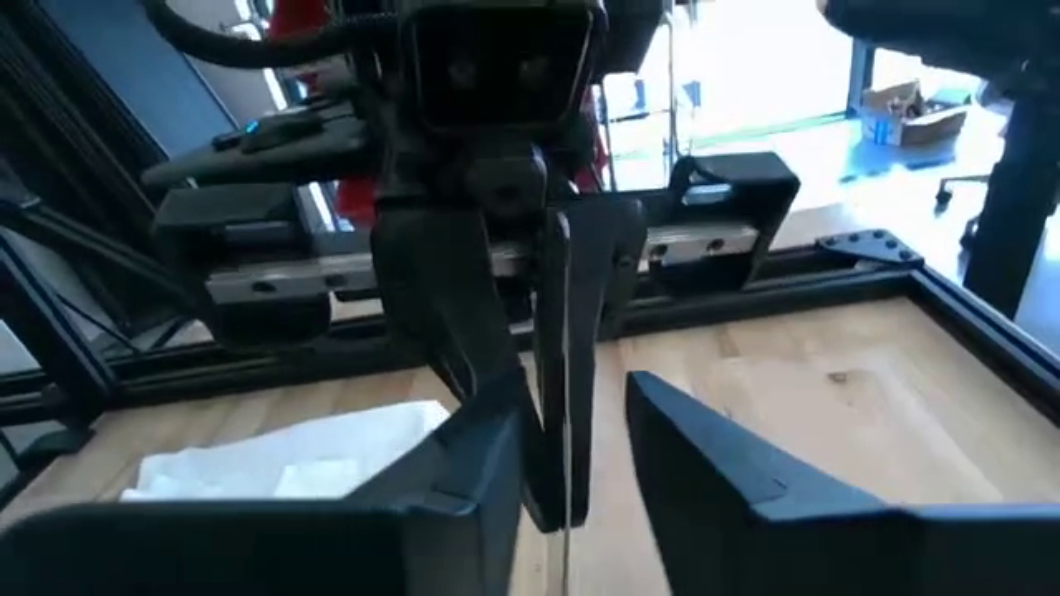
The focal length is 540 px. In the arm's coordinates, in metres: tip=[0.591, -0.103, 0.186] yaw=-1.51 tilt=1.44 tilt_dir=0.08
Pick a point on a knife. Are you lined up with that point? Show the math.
Knife: pixel (565, 434)
Spot straight below the gripper: (595, 461)
Error right in the picture ≈ -0.006 m
Error up in the picture ≈ 0.002 m
Picture right, in the arm's axes = (cos(yaw), sin(yaw)) = (cos(-1.51), sin(-1.51)) = (0.061, -0.998)
Picture up, in the arm's axes = (-sin(yaw), cos(yaw)) = (0.998, 0.061)
Move = error right · picture right + error up · picture up = -0.006 · (0.061, -0.998) + 0.002 · (0.998, 0.061) = (0.002, 0.006) m
New position = tip + move = (0.591, -0.103) + (0.002, 0.006) = (0.593, -0.097) m
Length of the move = √(0.002² + 0.006²) = 0.006 m
Lined up (within 0.02 m)? 0.006 < 0.02, so yes
